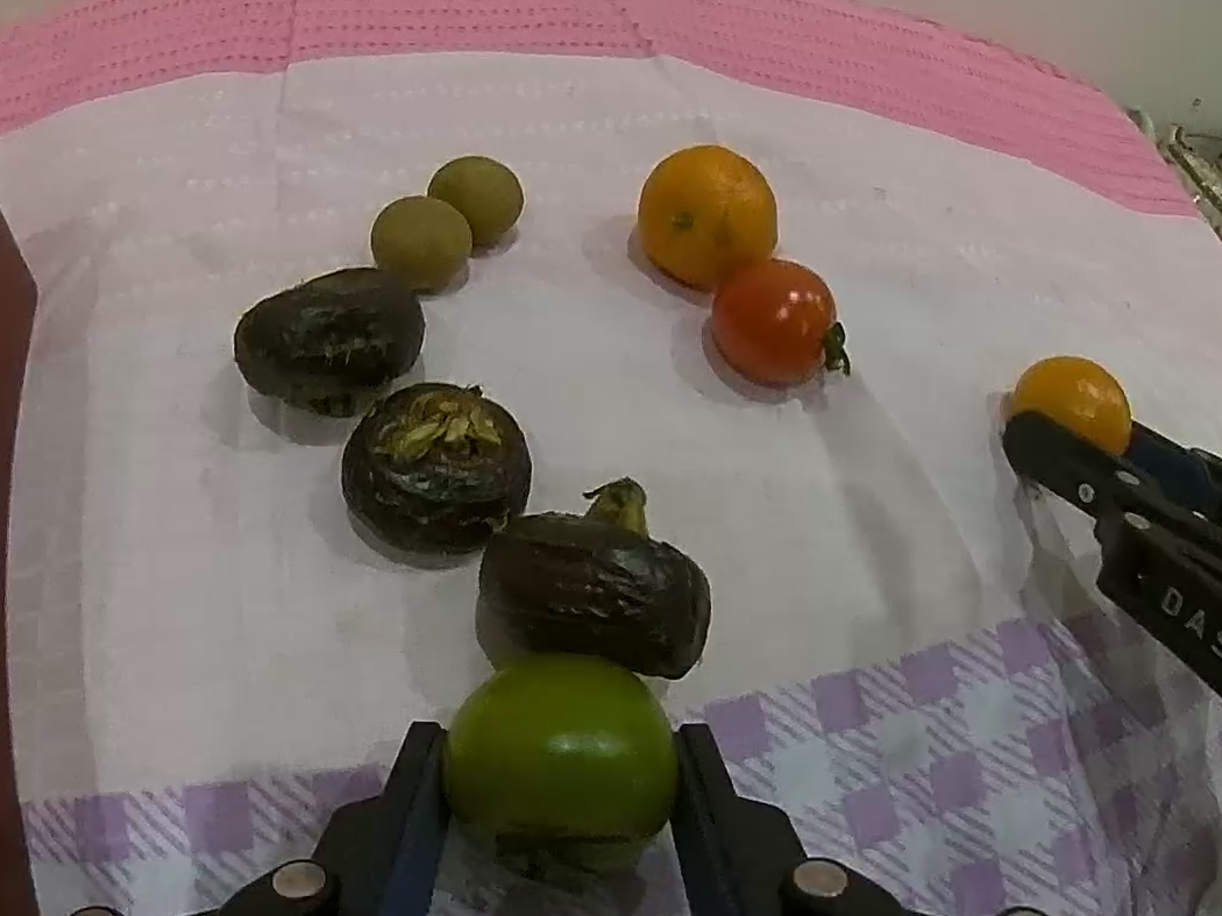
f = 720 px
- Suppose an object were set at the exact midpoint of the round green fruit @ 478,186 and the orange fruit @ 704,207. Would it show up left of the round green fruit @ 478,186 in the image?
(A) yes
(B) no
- (B) no
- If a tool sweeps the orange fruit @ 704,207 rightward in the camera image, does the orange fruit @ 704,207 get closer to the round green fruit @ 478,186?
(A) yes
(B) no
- (B) no
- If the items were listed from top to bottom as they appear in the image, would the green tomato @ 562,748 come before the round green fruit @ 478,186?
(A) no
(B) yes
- (A) no
